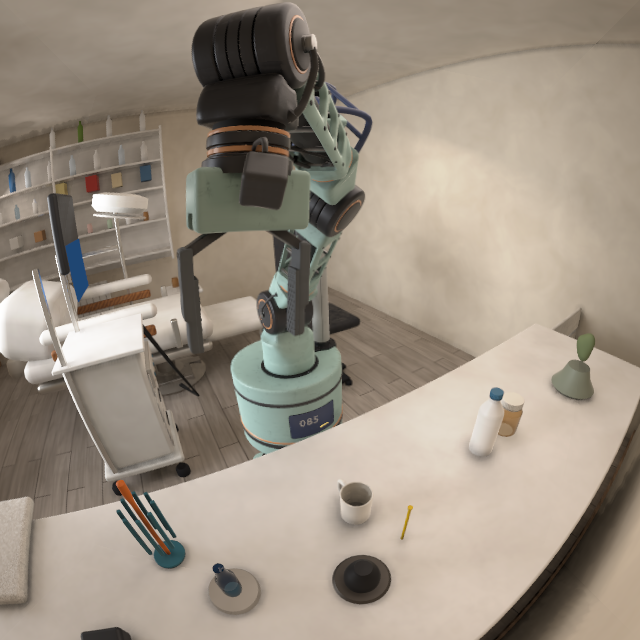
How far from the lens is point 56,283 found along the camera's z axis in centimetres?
222.4

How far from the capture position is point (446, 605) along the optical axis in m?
0.403

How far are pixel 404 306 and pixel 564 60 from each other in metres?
2.933

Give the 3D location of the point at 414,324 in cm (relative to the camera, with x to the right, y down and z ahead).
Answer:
(104.5, 5.0, 356.8)

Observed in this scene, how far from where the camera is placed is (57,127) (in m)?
2.477

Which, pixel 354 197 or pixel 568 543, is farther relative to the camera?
pixel 568 543

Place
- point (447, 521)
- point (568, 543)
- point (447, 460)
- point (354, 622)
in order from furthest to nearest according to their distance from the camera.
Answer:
point (568, 543)
point (447, 460)
point (447, 521)
point (354, 622)

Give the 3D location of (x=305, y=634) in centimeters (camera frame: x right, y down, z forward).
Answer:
(-2.4, 52.9, 37.9)

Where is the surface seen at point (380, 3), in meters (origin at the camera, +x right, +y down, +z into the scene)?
(0.352, -1.841, 1.280)

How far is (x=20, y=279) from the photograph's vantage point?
2.821m

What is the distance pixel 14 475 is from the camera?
4.890ft

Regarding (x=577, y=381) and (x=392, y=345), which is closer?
(x=577, y=381)

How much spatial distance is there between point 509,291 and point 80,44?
359.7 centimetres

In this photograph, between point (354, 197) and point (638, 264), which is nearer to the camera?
point (354, 197)

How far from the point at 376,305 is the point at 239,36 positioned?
4.016 metres

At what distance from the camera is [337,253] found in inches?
181.30

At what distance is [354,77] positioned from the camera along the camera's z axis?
107.60 inches

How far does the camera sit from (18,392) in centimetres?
244.5

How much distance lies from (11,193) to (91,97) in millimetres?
1458

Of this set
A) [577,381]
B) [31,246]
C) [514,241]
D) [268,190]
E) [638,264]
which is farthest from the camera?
[31,246]

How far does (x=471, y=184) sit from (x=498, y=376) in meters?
2.053

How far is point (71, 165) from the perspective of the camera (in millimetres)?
2664

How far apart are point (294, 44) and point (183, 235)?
417.1 centimetres
